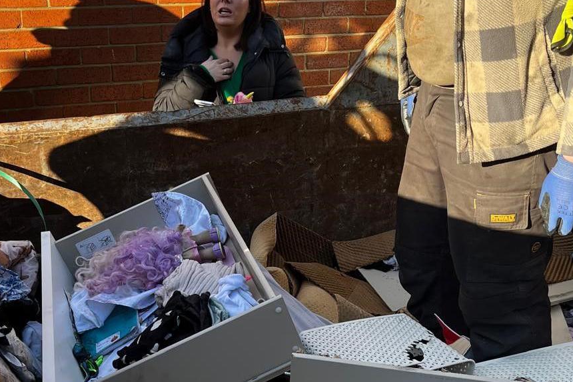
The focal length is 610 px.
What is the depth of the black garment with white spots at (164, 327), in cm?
176.6
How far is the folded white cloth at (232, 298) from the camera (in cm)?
187.8
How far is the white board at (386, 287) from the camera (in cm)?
328.3
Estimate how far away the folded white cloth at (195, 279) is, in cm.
206.6
